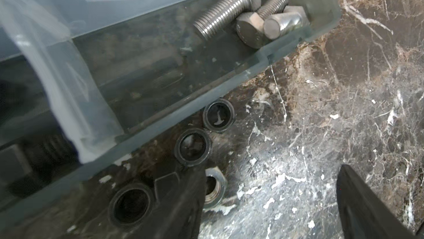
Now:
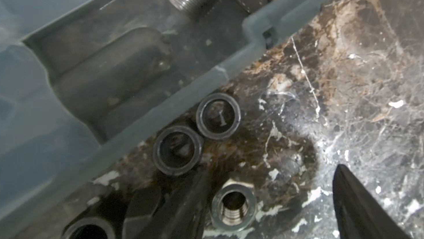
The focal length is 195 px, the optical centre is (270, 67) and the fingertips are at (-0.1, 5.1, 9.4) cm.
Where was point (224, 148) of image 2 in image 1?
[218, 139]
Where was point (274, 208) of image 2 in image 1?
[252, 189]
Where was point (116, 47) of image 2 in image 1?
[145, 55]
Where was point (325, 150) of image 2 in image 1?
[289, 145]
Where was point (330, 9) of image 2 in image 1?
[296, 49]
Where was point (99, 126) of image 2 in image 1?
[124, 113]
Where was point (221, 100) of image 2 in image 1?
[220, 103]
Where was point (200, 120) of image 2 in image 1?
[205, 117]
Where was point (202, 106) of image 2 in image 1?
[208, 106]
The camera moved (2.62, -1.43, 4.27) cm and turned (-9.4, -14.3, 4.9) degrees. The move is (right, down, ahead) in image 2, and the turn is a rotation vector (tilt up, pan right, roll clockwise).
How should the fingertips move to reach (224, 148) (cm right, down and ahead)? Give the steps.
Same point in image 1: (218, 139)
Lens distortion: small
With the camera's turn undone = (218, 139) rotated by (9.4, 14.3, -4.9) degrees = (274, 105)
Shift in x = 274 − 224 = 50 px
Pixels from centre = 274 − 270 = 4 px
Depth = (focal length × move right − pixels from centre × move ahead) / shift = (195 × 2.62 − 4 × 4.27) / 50 = (510.9 − 17.08) / 50 = 493.82 / 50 = 9.9 cm
Right of the camera ≈ -2.3 cm
Down from the camera ≈ 3.9 cm
Offset = (right, down, depth) − fingertips = (-2.3, 3.9, 9.9) − (-0.1, 5.1, 9.4) = (-2.2, -1.2, 0.5) cm
Would closing now pinch that exact spot? maybe
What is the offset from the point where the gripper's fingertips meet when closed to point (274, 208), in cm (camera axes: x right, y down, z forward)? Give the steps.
Same point in image 1: (252, 189)
Lens distortion: small
With the camera's turn undone = (252, 189) rotated by (9.4, 14.3, -4.9) degrees = (309, 149)
Shift in y = 149 − 208 = -59 px
Pixels from centre = 149 − 67 = 82 px
Depth = (focal length × move down − pixels from centre × move ahead) / shift = (195 × (-1.43) − 82 × 4.27) / (-59) = (-278.85 − 350.14) / (-59) = -628.99 / (-59) = 10.7 cm
Right of the camera ≈ 0.2 cm
Down from the camera ≈ 7.3 cm
Offset = (right, down, depth) − fingertips = (0.2, 7.3, 10.7) − (-0.1, 5.1, 9.4) = (0.3, 2.2, 1.3) cm
Would closing now pinch that exact spot? no
